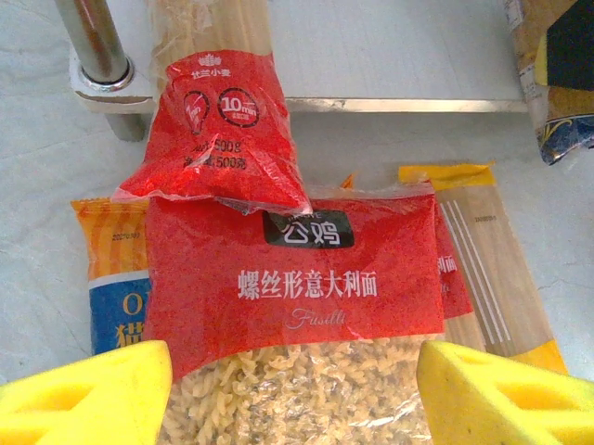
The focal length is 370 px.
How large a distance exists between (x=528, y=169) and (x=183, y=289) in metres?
0.34

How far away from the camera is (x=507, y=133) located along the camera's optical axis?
359 mm

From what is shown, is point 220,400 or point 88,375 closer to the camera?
point 88,375

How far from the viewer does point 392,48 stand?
0.895 ft

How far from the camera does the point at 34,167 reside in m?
0.25

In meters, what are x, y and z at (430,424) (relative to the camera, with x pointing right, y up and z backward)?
(0.033, -0.048, -0.087)

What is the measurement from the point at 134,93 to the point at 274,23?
0.364 ft

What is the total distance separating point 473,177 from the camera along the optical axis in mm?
305

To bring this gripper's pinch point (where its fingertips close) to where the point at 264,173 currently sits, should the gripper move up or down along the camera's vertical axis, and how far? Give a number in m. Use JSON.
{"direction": "up", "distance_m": 0.059}

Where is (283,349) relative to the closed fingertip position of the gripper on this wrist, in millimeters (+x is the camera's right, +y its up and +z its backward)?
(-5, -24, -76)

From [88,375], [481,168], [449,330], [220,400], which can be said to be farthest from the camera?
[481,168]

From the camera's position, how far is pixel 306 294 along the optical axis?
0.17 metres

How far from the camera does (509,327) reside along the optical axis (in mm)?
260

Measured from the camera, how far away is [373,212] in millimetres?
211

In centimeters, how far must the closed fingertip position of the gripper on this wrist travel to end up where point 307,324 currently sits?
8.1

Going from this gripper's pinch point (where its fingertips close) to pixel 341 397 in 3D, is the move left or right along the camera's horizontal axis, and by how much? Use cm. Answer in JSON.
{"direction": "right", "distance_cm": 2.3}

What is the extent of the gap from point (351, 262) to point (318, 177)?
125mm

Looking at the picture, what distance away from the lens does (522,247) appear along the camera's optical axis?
1.049 ft

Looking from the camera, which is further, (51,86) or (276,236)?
(51,86)

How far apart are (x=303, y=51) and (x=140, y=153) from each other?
140 millimetres

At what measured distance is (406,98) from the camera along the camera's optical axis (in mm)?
260

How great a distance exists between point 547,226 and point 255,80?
0.991 feet

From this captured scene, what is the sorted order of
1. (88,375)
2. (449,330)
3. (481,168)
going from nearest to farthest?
(88,375), (449,330), (481,168)

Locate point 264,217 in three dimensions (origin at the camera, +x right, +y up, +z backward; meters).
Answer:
(-0.014, 0.003, -0.180)

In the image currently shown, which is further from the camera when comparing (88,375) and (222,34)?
(222,34)

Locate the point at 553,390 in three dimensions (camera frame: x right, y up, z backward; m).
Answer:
(0.048, -0.031, -0.067)

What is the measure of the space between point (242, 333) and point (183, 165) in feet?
0.27
